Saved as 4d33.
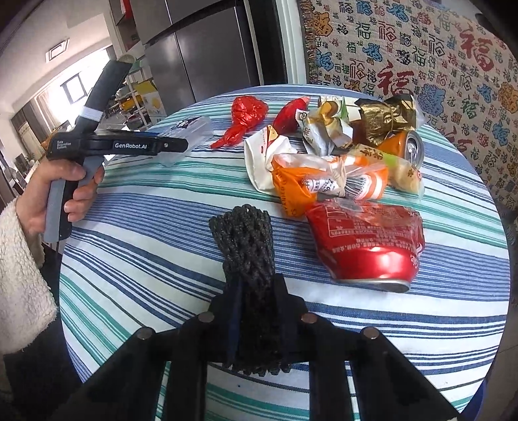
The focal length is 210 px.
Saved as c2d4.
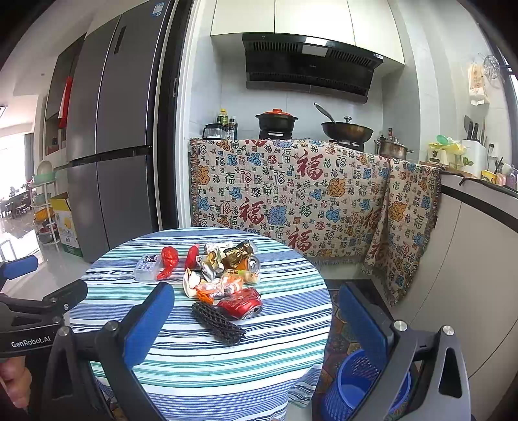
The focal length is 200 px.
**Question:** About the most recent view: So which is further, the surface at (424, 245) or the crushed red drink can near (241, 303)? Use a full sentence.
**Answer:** Measured from the camera, the farther of the surface at (424, 245) and the crushed red drink can near (241, 303) is the surface at (424, 245).

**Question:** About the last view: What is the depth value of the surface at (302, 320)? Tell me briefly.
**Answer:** The scene depth at the surface at (302, 320) is 0.370 m.

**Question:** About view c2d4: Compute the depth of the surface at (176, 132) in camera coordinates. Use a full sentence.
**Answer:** The surface at (176, 132) appears at a camera distance of 0.775 m.

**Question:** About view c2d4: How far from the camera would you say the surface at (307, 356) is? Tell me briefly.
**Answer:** The scene depth at the surface at (307, 356) is 0.281 m.

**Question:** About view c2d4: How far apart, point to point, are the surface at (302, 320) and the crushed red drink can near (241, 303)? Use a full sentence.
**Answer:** The distance of the surface at (302, 320) from the crushed red drink can near (241, 303) is about 0.139 m.

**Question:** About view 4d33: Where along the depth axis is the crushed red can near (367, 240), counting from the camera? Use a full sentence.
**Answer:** The scene depth at the crushed red can near (367, 240) is 0.093 m.

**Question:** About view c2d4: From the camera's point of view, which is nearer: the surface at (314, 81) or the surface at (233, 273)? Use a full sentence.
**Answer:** Between the surface at (314, 81) and the surface at (233, 273), the one more in the foreground is the surface at (233, 273).

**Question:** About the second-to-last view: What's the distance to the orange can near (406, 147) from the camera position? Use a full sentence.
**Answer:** As far as I can tell, the orange can near (406, 147) is 0.170 m from the camera.

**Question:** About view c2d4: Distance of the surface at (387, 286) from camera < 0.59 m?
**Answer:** nope

